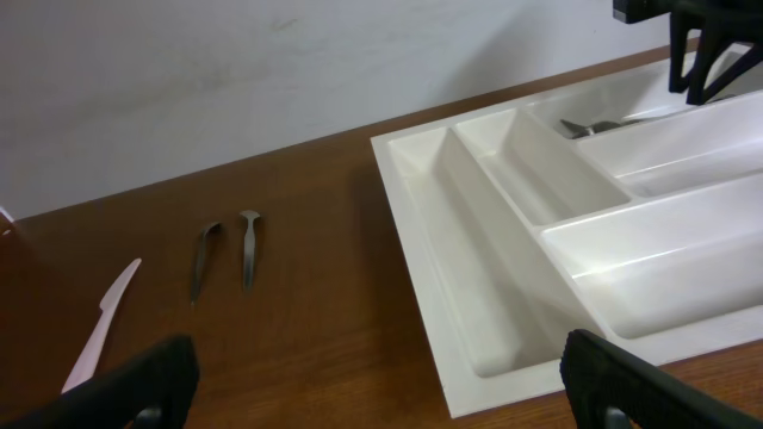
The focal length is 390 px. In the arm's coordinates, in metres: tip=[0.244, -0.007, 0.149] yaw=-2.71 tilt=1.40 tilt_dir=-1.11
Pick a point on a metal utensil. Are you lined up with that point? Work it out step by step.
Metal utensil: at (247, 213)
Where the gripper would land if it went straight down: below the image
Gap right in the image: about -0.203 m
Gap up in the image: about 0.329 m
Image right, in the arm's axes = (cos(yaw), sin(yaw)) = (cos(-2.71), sin(-2.71)) = (-0.908, -0.418)
Image up, in the arm's axes = (-sin(yaw), cos(yaw)) = (0.418, -0.908)
Move = gap right * image right + gap up * image up = -0.203 * (-0.908, -0.418) + 0.329 * (0.418, -0.908) = (0.322, -0.214) m
Goal = tip + move = (0.244, -0.007) + (0.322, -0.214) = (0.566, -0.221) m
Length of the move = sqrt(0.322^2 + (-0.214)^2) = 0.387 m
Lined up (within 0.02 m)? 0.387 >= 0.02, so no
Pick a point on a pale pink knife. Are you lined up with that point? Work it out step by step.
Pale pink knife: at (84, 370)
Where the gripper would land if it went straight down: below the image
Gap right in the image: about -0.297 m
Gap up in the image: about 0.131 m
Image right, in the arm's axes = (cos(yaw), sin(yaw)) = (cos(-2.71), sin(-2.71)) = (-0.908, -0.418)
Image up, in the arm's axes = (-sin(yaw), cos(yaw)) = (0.418, -0.908)
Move = gap right * image right + gap up * image up = -0.297 * (-0.908, -0.418) + 0.131 * (0.418, -0.908) = (0.324, 0.005) m
Goal = tip + move = (0.244, -0.007) + (0.324, 0.005) = (0.568, -0.002) m
Length of the move = sqrt(0.324^2 + 0.005^2) = 0.324 m
Lined up (within 0.02 m)? 0.324 >= 0.02, so no
